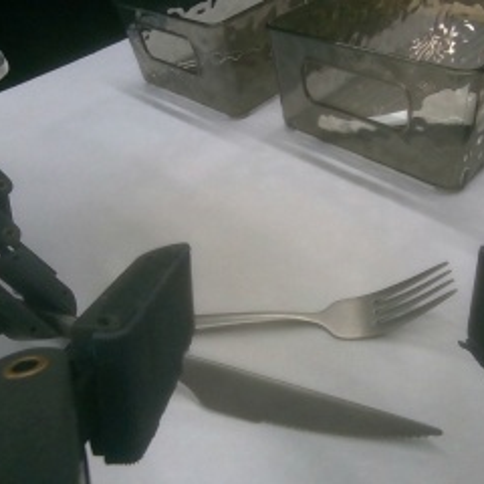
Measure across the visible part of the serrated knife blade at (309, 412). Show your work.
Real size: about 1.7 cm
Opposite edges: (305, 430), (315, 392)
Size in pixels = sqrt((315 - 305)^2 + (430 - 392)^2) = 39 px
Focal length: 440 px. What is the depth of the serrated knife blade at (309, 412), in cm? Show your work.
Distance from the camera = focal length * real size / size in pixels = 440 * 1.7 / 39 = 19.2 cm
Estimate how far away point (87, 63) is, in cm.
48.9
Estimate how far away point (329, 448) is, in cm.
17.1
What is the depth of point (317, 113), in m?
0.31
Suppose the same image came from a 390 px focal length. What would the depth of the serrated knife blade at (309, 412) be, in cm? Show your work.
Distance from the camera = focal length * real size / size in pixels = 390 * 1.7 / 39 = 17.0 cm
